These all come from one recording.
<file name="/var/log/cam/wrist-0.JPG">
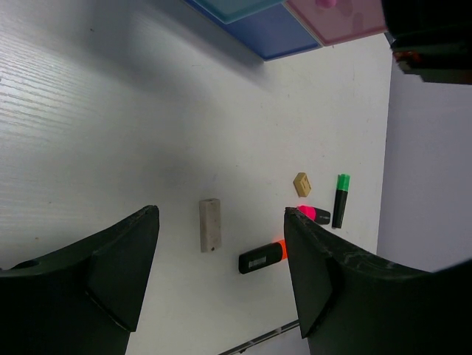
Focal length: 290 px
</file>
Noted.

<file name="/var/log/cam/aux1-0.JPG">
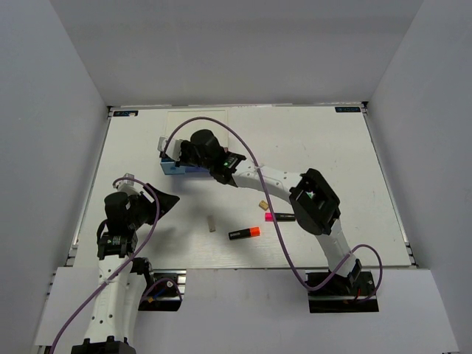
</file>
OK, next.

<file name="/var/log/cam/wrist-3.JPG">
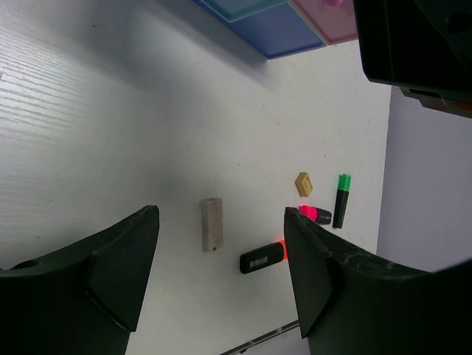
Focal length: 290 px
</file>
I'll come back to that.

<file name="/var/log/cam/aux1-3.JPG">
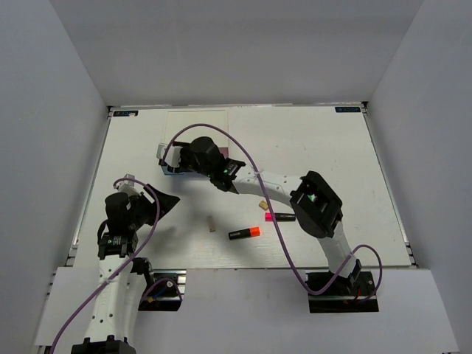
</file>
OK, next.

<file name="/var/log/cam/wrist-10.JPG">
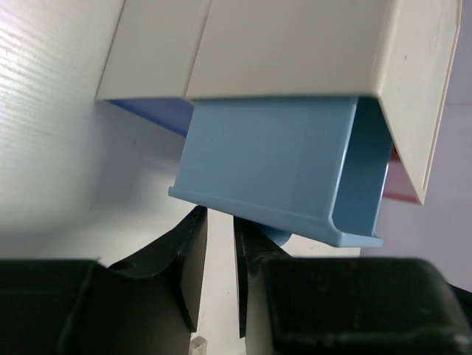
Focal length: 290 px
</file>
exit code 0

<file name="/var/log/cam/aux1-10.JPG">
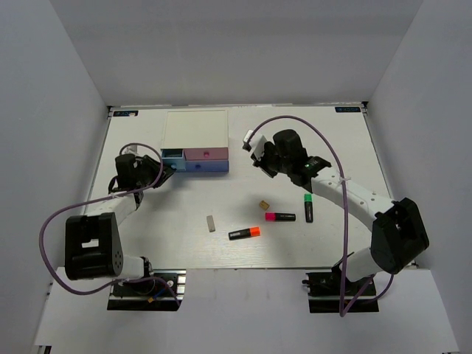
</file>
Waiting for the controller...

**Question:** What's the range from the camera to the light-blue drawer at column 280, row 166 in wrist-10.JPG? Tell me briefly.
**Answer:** Depth: 10.3 cm.

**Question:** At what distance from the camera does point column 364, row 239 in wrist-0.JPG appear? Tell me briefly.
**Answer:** 70.6 cm from the camera.

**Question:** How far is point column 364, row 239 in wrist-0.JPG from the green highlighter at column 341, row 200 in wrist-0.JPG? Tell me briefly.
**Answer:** Around 21.7 cm, point to point.

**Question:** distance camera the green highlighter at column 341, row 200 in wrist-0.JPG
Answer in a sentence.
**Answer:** The depth is 55.5 cm.

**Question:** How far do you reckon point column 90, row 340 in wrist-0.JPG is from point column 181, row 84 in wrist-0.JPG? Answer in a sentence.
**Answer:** They're about 24.0 cm apart.

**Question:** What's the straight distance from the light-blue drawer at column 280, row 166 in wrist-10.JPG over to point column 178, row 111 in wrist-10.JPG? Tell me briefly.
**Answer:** Roughly 7.9 cm.

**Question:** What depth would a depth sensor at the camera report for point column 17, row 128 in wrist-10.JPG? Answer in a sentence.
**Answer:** Its depth is about 14.9 cm.

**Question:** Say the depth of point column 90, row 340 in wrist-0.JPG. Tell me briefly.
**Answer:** Roughly 8.1 cm from the viewpoint.

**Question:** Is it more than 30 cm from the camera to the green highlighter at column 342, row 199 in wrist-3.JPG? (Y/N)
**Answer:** Y

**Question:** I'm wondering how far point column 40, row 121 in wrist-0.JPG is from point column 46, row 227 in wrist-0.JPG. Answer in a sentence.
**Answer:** I'd say 7.3 cm.

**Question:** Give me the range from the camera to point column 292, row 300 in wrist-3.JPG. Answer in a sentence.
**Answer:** It's roughly 45.5 cm from the lens.

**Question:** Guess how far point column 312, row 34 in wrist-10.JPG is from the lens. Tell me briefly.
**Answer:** Estimated at 10.0 cm.

